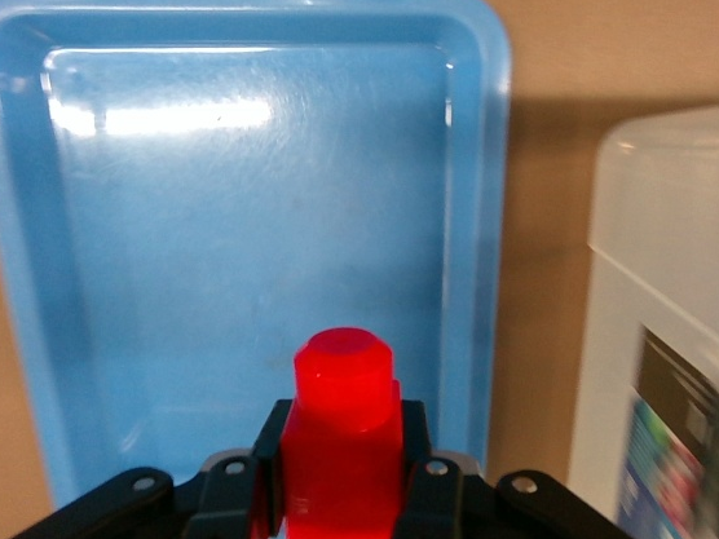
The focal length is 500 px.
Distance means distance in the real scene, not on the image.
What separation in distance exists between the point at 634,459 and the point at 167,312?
26.1cm

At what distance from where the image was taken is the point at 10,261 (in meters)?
0.266

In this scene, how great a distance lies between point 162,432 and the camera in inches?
12.80

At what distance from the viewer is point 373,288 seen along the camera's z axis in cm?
29.9

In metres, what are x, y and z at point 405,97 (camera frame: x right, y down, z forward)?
(0.025, -0.093, 0.268)

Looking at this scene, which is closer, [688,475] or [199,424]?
[688,475]

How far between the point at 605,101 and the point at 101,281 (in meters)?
0.304

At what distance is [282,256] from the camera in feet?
0.960

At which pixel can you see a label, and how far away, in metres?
(666,454), 0.197 metres

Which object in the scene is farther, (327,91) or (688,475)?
(327,91)

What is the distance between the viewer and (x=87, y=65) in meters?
0.260

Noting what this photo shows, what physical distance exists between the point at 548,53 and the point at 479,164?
7.4cm

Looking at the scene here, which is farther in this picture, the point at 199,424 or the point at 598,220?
the point at 199,424

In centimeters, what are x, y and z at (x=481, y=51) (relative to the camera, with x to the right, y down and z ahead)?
(5.9, -10.6, 23.8)

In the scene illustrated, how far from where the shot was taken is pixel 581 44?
0.262m

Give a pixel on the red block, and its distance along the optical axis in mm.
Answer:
[339,462], 126 mm

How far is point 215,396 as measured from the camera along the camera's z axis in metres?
0.318

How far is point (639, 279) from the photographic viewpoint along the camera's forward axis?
0.233m

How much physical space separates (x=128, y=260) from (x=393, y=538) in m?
0.251
